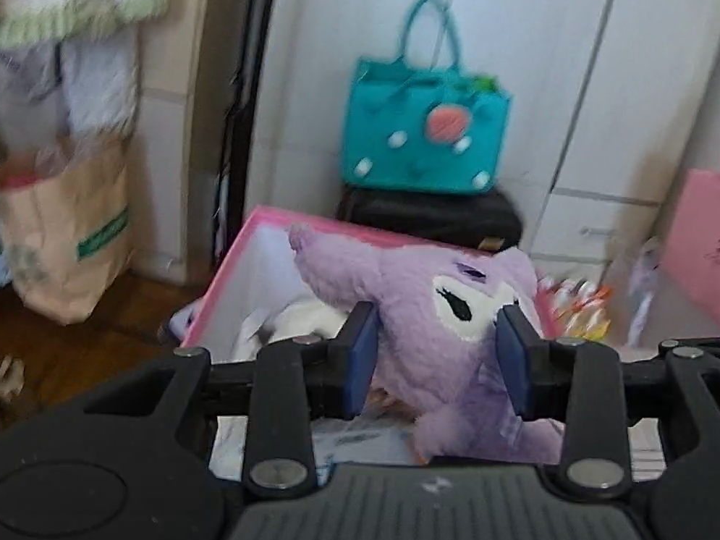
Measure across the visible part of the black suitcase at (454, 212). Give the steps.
True size ≈ 35.5 cm
Endpoints: (343, 191), (523, 225)
Apparent size = √((523 − 343)² + (225 − 191)²) = 183 px
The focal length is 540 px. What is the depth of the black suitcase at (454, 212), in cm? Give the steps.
Distance = focal length × true size / apparent size = 540 × 35.5 / 183 = 104.8 cm
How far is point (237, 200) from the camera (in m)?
1.15
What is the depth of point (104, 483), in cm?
5.0
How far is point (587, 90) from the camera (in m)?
1.18
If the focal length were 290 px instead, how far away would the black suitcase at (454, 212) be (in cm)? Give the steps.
Distance = focal length × true size / apparent size = 290 × 35.5 / 183 = 56.3 cm
